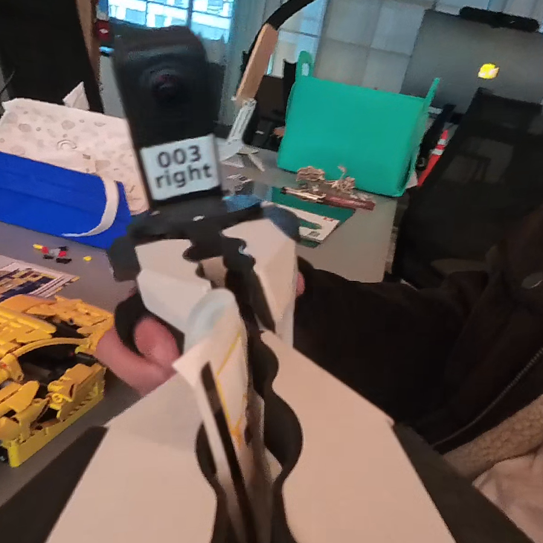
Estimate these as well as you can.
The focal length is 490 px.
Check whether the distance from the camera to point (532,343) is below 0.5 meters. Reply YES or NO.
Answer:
YES
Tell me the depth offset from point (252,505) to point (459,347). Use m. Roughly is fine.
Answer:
approximately 0.30 meters
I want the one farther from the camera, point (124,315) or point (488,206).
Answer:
point (488,206)
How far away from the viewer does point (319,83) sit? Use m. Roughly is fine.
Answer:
approximately 1.56 meters
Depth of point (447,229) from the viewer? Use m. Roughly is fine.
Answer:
approximately 1.43 meters
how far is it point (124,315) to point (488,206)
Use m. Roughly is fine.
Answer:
approximately 1.30 meters
